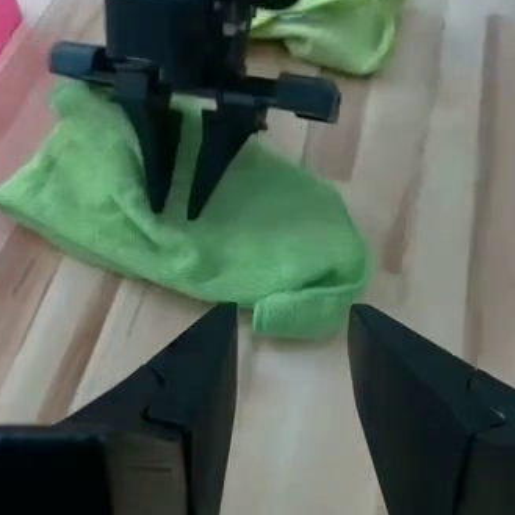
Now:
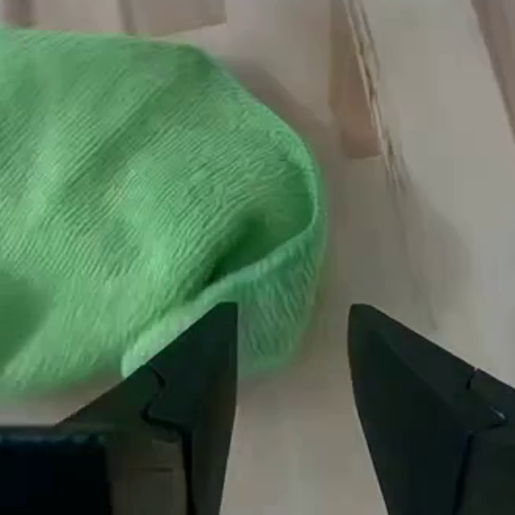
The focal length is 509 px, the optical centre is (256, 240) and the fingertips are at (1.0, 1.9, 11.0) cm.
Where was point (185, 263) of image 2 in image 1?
[297, 276]
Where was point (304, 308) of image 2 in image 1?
[343, 313]
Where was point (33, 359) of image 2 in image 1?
[219, 290]
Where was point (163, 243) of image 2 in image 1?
[291, 265]
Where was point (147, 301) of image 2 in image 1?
[275, 284]
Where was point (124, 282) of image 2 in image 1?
[268, 273]
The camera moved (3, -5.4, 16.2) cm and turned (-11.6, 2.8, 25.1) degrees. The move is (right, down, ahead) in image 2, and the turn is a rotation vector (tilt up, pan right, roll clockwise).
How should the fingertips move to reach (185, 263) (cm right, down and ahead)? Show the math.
Same point in image 1: (297, 276)
Lens distortion: small
With the camera's turn undone = (297, 276) rotated by (11.6, -2.8, -25.1) degrees = (262, 160)
Disparity in y = 160 - 263 = -103 px
Pixels from centre = 160 - 240 = -80 px
Depth = (focal length · move down - pixels from centre · move ahead) / disparity = (509 · (-5.4) - (-80) · 16.2) / (-103) = (-2748.6 - (-1296)) / (-103) = -1452.6 / (-103) = 14.1 cm
Right of the camera = (x - centre x) · depth / focal length = (185 - 256) · 14.1 / 509 = -2.0 cm
Down from the camera = (y - centre y) · depth / focal length = (263 - 240) · 14.1 / 509 = 0.6 cm
Offset = (right, down, depth) - fingertips = (-2.0, 0.6, 14.1) - (1.0, 1.9, 11.0) = (-3.0, -1.3, 3.1) cm
Between the fingers? no
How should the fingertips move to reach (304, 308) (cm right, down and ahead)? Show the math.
Same point in image 1: (343, 313)
Lens distortion: small
With the camera's turn undone = (343, 313) rotated by (11.6, -2.8, -25.1) degrees = (319, 174)
Disparity in y = 174 - 308 = -134 px
Pixels from centre = 174 - 240 = -66 px
Depth = (focal length · move down - pixels from centre · move ahead) / disparity = (509 · (-5.4) - (-66) · 16.2) / (-134) = (-2748.6 - (-1069.2)) / (-134) = -1679.4 / (-134) = 12.5 cm
Right of the camera = (x - centre x) · depth / focal length = (304 - 256) · 12.5 / 509 = 1.2 cm
Down from the camera = (y - centre y) · depth / focal length = (308 - 240) · 12.5 / 509 = 1.7 cm
Offset = (right, down, depth) - fingertips = (1.2, 1.7, 12.5) - (1.0, 1.9, 11.0) = (0.2, -0.2, 1.5) cm
Between the fingers? no
